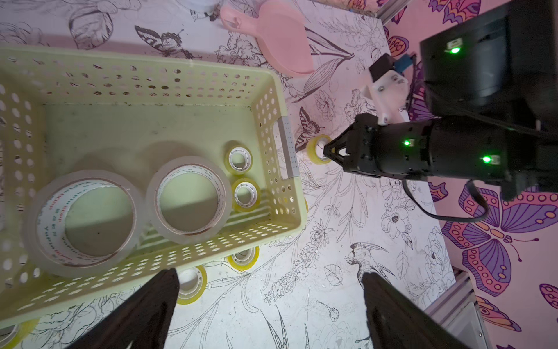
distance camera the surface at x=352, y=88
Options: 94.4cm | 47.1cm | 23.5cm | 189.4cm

47.1cm

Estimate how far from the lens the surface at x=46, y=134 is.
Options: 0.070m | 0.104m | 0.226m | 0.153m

0.226m

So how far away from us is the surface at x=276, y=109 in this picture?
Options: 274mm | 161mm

274mm

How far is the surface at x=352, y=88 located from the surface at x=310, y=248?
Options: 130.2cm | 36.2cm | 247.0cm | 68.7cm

36.2cm

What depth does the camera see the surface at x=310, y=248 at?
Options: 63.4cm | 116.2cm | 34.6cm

34.6cm

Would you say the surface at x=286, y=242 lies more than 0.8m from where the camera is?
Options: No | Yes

No

